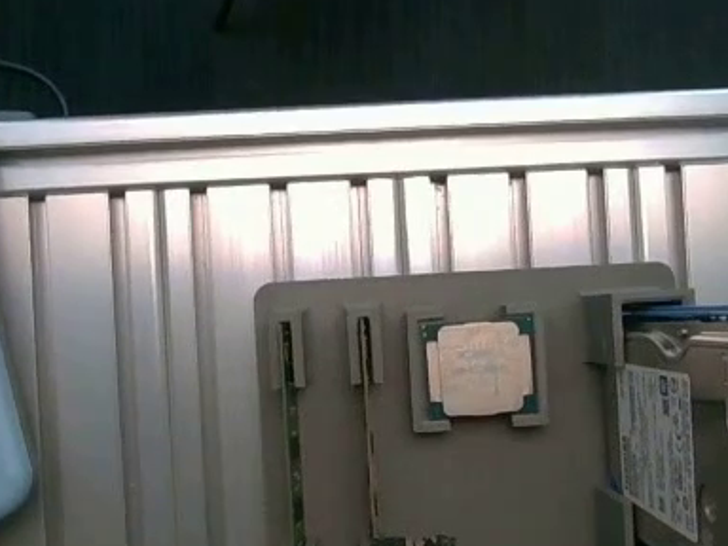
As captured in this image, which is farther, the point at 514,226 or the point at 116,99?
the point at 116,99

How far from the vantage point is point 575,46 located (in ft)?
4.025

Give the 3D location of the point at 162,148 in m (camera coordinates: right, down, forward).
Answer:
(-0.101, -0.062, 0.375)

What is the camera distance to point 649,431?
305 mm

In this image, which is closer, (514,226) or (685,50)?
(514,226)

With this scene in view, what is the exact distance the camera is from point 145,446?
36.4 cm

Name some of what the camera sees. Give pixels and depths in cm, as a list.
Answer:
- hard drive (711, 473): 25.3 cm
- processor (478, 370): 35.0 cm
- gray holder (537, 493): 36.0 cm

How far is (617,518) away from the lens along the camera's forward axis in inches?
13.14

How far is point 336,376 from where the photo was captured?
0.361 m

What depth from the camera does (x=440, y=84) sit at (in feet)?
3.985

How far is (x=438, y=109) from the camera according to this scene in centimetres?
37.9

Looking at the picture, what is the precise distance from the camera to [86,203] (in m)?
0.372

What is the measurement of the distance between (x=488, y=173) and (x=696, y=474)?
17.7 cm

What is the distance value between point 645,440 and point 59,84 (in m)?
1.152

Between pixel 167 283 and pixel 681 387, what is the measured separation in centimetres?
23.9

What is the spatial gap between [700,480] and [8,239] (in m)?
0.327

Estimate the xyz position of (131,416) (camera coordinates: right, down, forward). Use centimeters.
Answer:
(-11.5, 7.1, 36.5)
